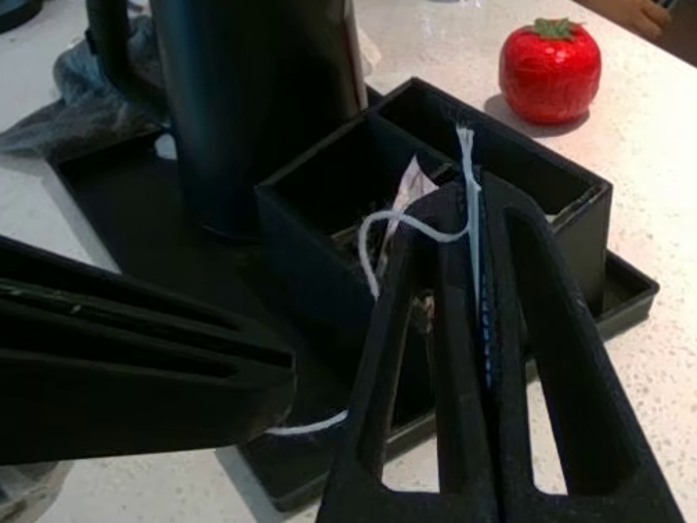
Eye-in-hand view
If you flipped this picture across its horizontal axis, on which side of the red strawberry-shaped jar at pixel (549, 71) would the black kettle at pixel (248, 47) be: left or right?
left
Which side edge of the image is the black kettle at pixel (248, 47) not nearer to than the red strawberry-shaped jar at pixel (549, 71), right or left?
right
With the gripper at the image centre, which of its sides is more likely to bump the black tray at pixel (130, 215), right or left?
left
